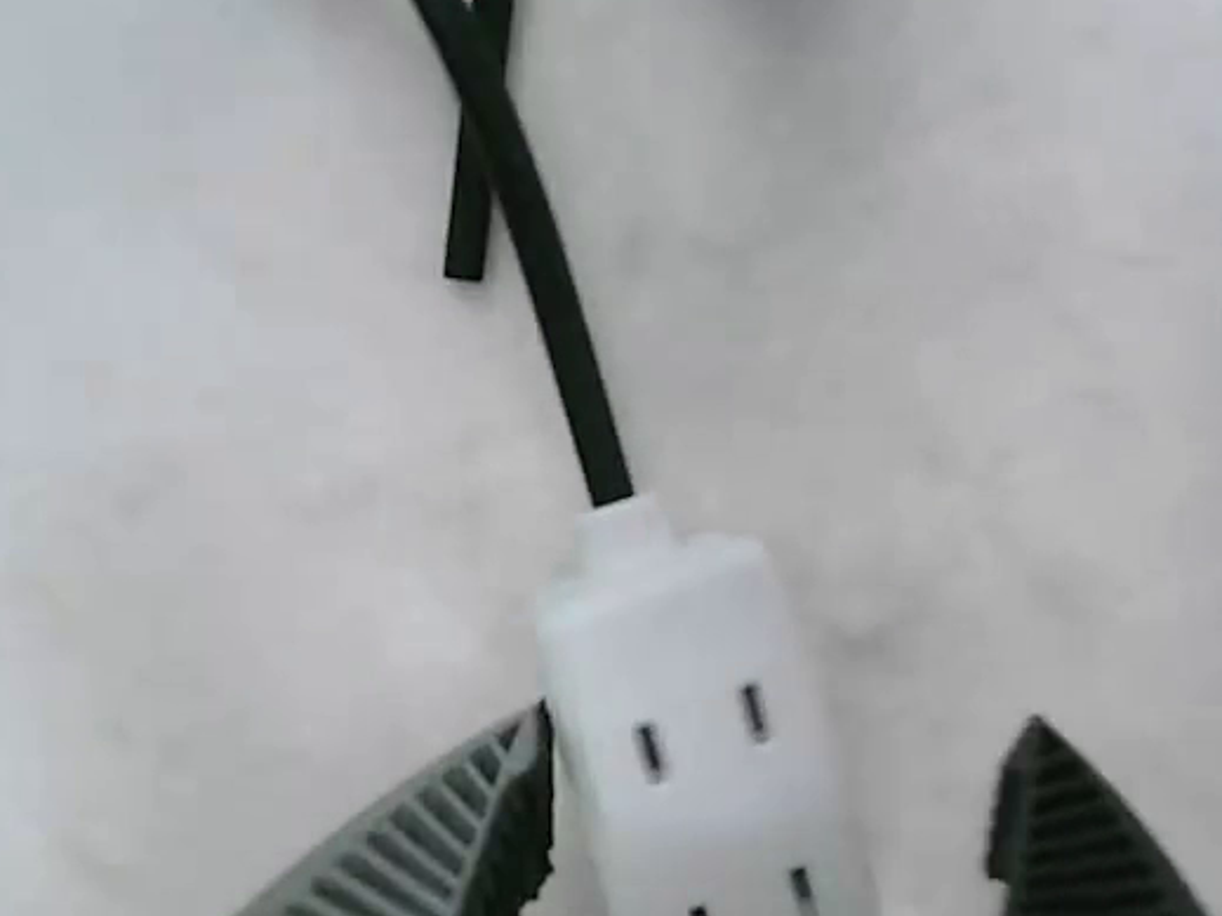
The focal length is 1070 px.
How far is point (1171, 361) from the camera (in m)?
0.123
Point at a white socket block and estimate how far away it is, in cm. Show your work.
Pixel: (693, 735)
Edges: (570, 779), (819, 699)
Apparent size = √((819 - 570)² + (779 - 699)²) = 262 px
Actual size ≈ 3.0 cm
Depth = focal length × actual size / apparent size = 1070 × 3.0 / 262 = 12.3 cm
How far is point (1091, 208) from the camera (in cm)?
12.0
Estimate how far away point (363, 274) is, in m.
0.130
